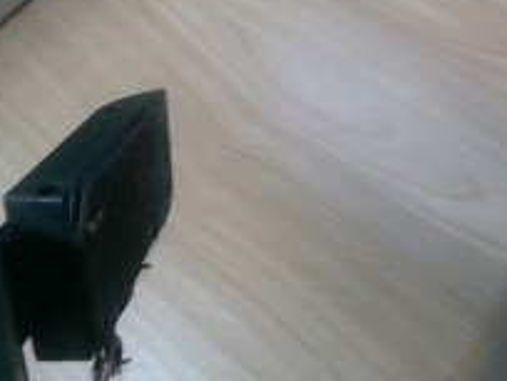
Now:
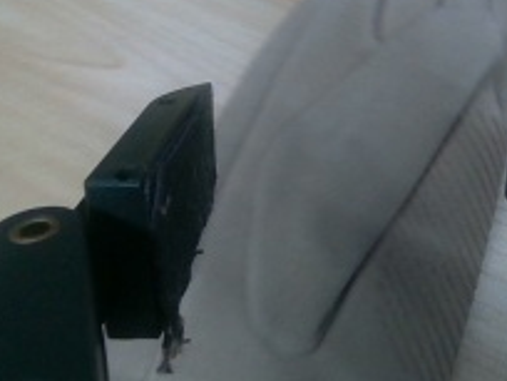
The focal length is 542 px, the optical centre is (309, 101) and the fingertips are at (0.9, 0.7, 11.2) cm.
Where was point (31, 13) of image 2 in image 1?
[446, 10]
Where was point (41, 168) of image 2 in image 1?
[469, 124]
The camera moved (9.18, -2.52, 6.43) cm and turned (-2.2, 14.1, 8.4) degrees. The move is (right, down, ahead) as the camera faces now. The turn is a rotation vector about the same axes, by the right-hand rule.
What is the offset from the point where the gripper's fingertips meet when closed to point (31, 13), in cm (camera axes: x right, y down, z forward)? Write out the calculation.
Match in image 1: (446, 10)
Lens distortion: small
With the camera's turn undone = (446, 10) rotated by (2.2, -14.1, -8.4) degrees = (295, -18)
Shift in x = 295 - 31 = 264 px
Pixels from centre = 295 - 309 = -14 px
Depth = (focal length * move right - pixels from centre * move ahead) / shift = (542 * 9.18 - (-14) * 6.43) / 264 = (4975.56 - (-90.02)) / 264 = 5065.58 / 264 = 19.2 cm
Right of the camera = (x - centre x) * depth / focal length = (31 - 309) * 19.2 / 542 = -9.8 cm
Down from the camera = (y - centre y) * depth / focal length = (13 - 101) * 19.2 / 542 = -3.1 cm
From the fingertips = (right, down, depth) - fingertips = (-9.8, -3.1, 19.2) - (0.9, 0.7, 11.2) = (-10.7, -3.8, 8.0) cm
Would the fingertips close on that exact spot? no
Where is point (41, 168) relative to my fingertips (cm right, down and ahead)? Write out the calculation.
Match in image 1: (469, 124)
Lens distortion: small
With the camera's turn undone = (469, 124) rotated by (2.2, -14.1, -8.4) degrees = (332, 90)
Shift in x = 332 - 41 = 291 px
Pixels from centre = 332 - 309 = 23 px
Depth = (focal length * move right - pixels from centre * move ahead) / shift = (542 * 9.18 - 23 * 6.43) / 291 = (4975.56 - 147.89) / 291 = 4827.67 / 291 = 16.6 cm
Right of the camera = (x - centre x) * depth / focal length = (41 - 309) * 16.6 / 542 = -8.2 cm
Down from the camera = (y - centre y) * depth / focal length = (168 - 101) * 16.6 / 542 = 2.1 cm
From the fingertips = (right, down, depth) - fingertips = (-8.2, 2.1, 16.6) - (0.9, 0.7, 11.2) = (-9.1, 1.4, 5.4) cm
Would the fingertips close on that exact spot? no
